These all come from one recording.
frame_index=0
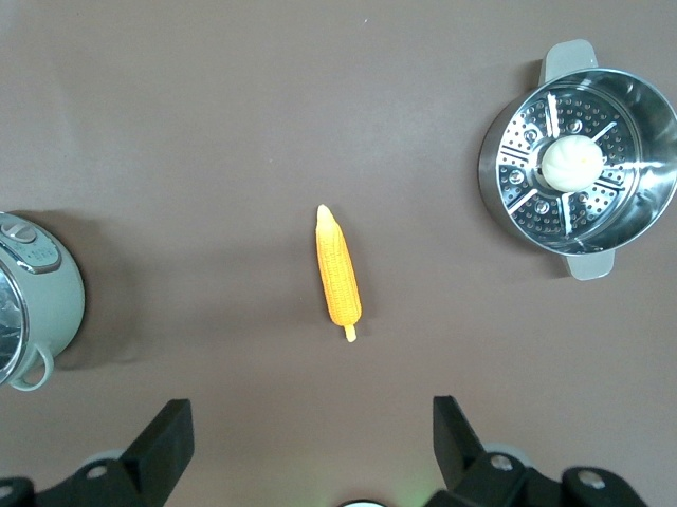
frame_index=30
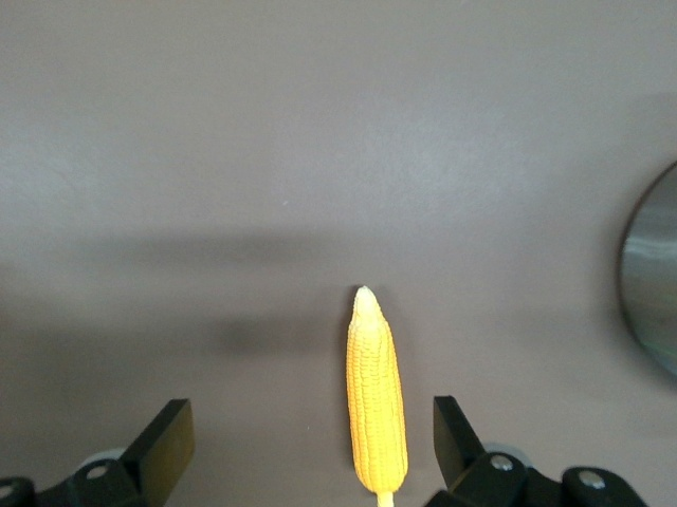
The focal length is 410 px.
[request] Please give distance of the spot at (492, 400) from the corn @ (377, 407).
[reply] My estimate is 12.5 cm.
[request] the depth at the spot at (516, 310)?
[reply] The spot at (516, 310) sits about 37.1 cm away.
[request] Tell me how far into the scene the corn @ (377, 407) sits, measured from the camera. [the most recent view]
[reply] Around 33.4 cm.
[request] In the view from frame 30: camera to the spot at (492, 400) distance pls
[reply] 38.5 cm or so.
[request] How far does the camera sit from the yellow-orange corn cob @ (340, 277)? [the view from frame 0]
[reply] Around 57.5 cm.
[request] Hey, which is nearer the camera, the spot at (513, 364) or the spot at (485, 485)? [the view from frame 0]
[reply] Should be the spot at (485, 485).
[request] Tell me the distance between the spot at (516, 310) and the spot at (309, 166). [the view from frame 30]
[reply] Roughly 22.7 cm in a straight line.
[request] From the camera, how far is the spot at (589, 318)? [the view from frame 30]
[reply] Looks like 37.0 cm.
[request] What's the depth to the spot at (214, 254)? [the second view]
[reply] Depth: 36.4 cm.
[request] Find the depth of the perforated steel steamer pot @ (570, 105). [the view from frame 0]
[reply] The depth is 57.5 cm.
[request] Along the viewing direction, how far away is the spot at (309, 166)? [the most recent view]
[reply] About 35.5 cm from the camera.
